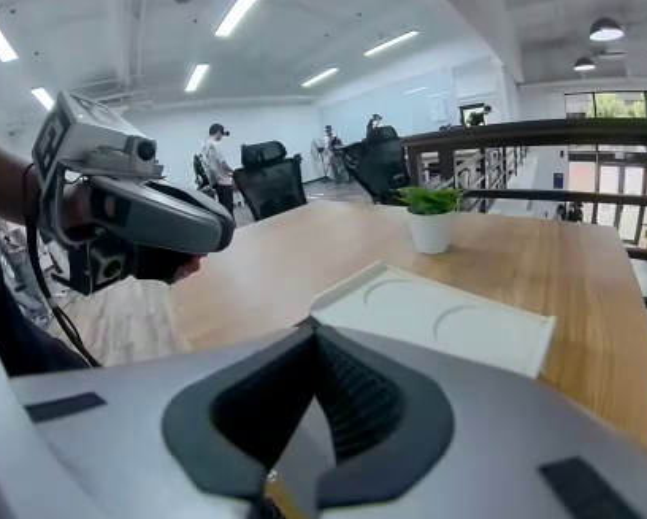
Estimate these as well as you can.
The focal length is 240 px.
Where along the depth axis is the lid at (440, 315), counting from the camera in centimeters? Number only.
26.2

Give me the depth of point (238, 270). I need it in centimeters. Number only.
64.6

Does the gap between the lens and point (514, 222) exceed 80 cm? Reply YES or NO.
NO

